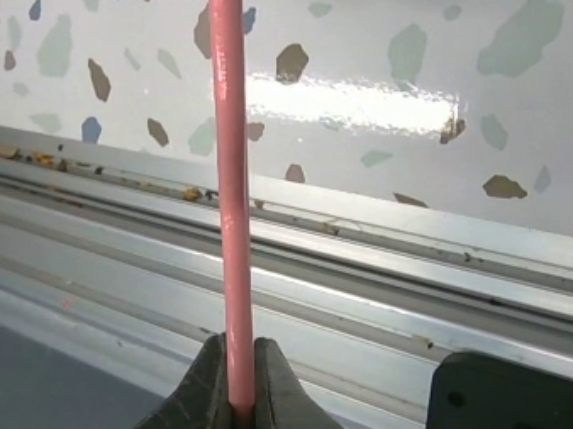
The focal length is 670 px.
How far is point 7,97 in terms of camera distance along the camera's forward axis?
0.34m

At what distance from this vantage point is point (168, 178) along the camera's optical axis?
305 millimetres

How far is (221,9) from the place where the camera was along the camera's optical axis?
83 millimetres

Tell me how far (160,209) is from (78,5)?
0.317ft

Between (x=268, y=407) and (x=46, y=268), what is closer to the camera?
(x=268, y=407)

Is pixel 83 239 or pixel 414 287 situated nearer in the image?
pixel 414 287

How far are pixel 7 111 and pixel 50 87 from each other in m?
0.04

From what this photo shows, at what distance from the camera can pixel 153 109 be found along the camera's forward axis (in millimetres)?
291

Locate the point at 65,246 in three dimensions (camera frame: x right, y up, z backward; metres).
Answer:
(-0.119, -0.017, -0.353)

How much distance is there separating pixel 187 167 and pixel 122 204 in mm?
53

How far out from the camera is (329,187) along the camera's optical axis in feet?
0.84

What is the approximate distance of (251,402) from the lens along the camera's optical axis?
0.10 metres

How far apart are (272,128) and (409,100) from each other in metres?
0.06

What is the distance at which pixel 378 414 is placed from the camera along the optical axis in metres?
0.27

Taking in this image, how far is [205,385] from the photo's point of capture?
0.348ft

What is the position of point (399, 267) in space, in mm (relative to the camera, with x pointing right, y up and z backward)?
(43, -21, -258)

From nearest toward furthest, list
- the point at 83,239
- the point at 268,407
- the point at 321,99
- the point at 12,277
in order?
the point at 268,407 < the point at 321,99 < the point at 83,239 < the point at 12,277

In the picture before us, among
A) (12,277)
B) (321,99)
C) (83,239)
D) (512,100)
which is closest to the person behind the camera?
(512,100)

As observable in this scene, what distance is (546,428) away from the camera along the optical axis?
0.23m

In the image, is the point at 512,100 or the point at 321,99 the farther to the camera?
the point at 321,99

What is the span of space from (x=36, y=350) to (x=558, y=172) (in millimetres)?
314

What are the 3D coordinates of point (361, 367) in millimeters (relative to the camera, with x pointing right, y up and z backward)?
(31, -62, -270)

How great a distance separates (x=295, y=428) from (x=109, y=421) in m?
0.32
